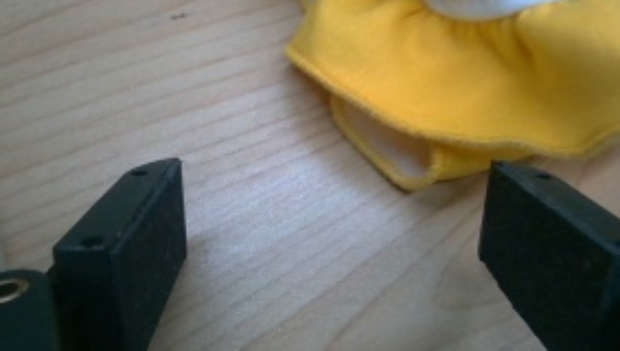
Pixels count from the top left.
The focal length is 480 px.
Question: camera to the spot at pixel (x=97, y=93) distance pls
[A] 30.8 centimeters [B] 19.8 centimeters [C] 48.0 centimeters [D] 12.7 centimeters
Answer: [D] 12.7 centimeters

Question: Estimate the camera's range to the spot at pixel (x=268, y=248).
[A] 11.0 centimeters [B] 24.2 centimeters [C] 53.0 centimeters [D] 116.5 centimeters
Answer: [A] 11.0 centimeters

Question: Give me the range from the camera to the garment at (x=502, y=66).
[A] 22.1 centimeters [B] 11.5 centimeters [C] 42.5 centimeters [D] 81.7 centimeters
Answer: [B] 11.5 centimeters

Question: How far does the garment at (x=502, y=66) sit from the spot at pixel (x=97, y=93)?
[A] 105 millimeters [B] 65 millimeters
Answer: [A] 105 millimeters

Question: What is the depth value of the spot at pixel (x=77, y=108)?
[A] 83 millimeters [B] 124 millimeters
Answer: [B] 124 millimeters

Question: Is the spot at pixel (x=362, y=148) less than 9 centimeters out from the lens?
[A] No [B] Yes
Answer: [A] No

